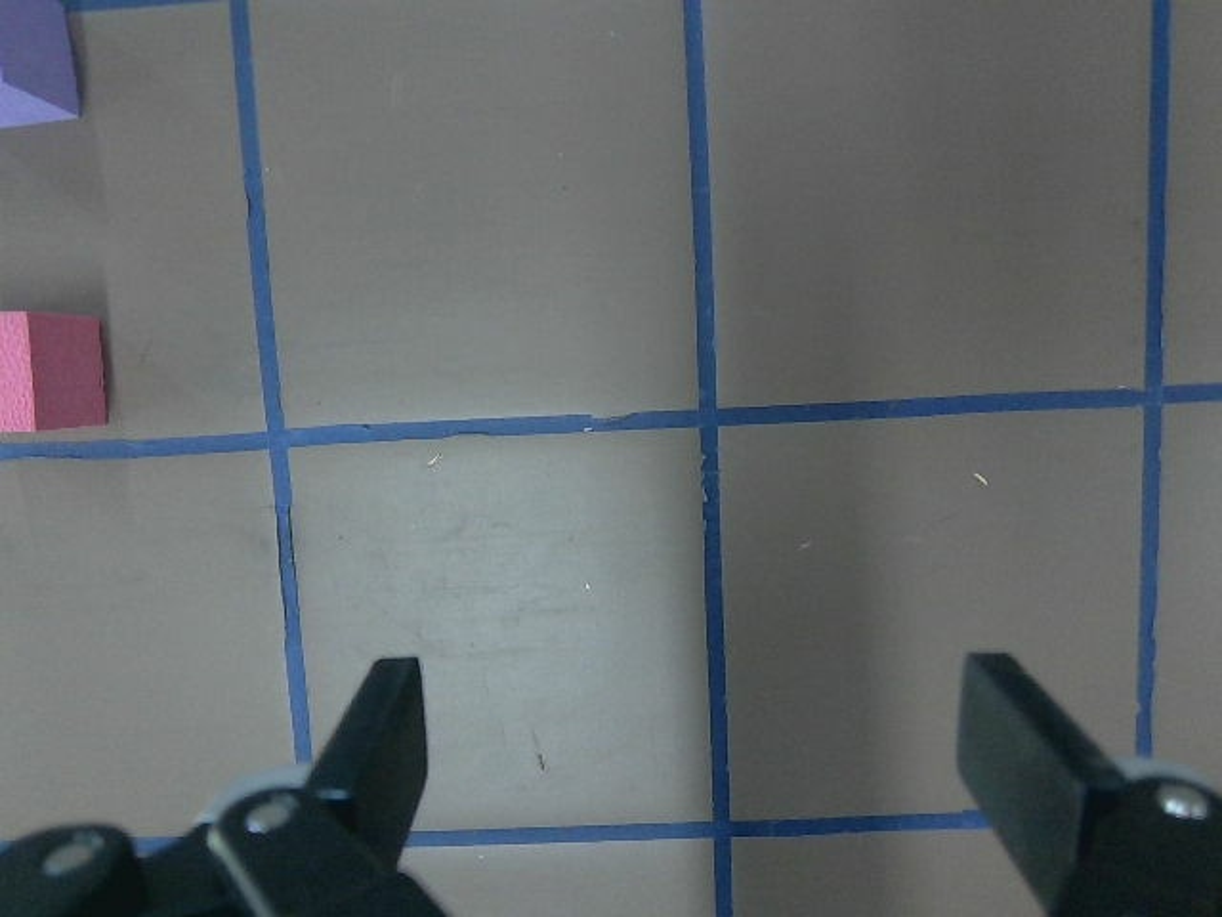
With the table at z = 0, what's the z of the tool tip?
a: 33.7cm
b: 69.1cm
a: 33.7cm
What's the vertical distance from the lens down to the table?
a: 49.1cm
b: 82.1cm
a: 49.1cm
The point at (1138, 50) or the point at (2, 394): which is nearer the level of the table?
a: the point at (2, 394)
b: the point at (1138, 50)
b: the point at (1138, 50)
